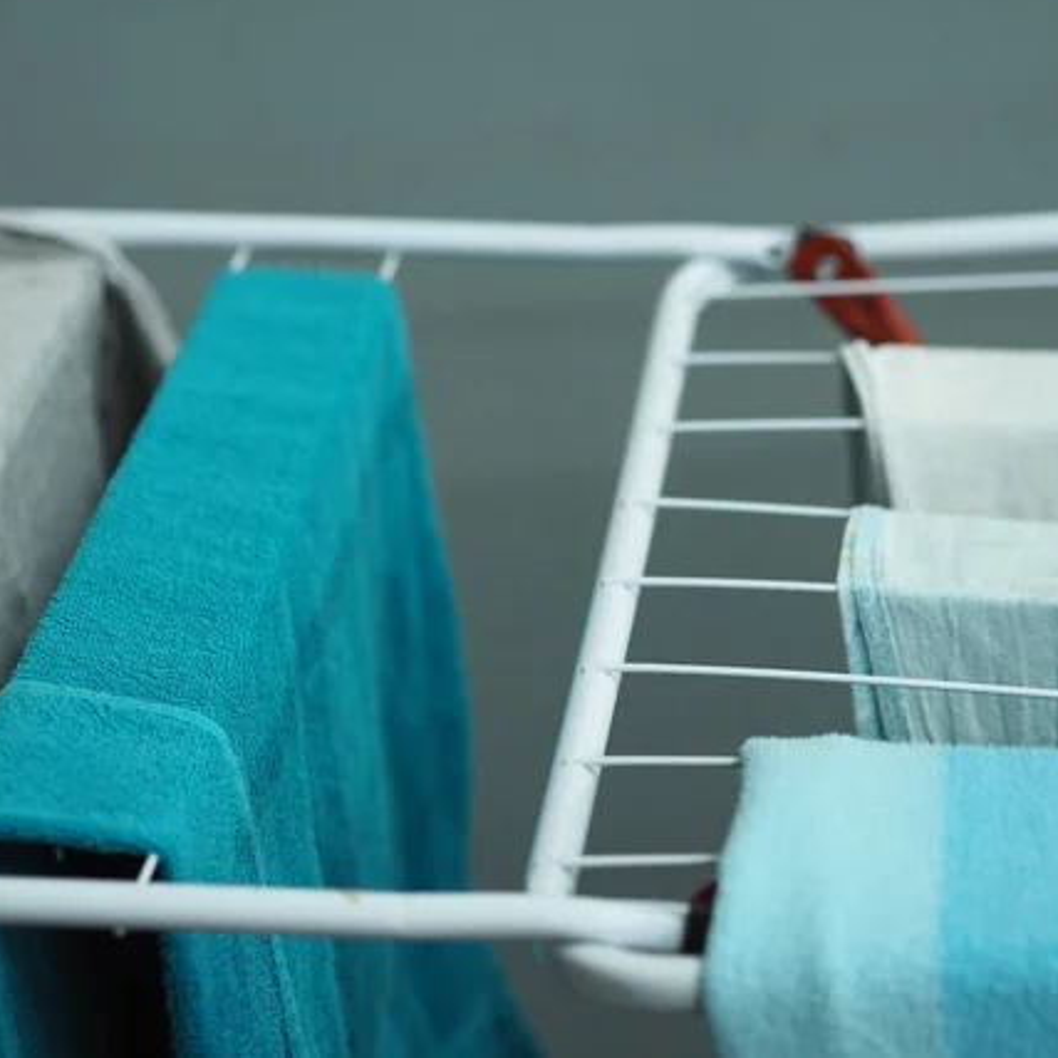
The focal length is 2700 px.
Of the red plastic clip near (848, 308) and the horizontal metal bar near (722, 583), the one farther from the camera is the red plastic clip.
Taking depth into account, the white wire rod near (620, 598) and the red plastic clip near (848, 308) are 0.36 m apart.
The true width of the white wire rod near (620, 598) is 0.02 m.
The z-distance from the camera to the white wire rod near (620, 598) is 1.38 m.
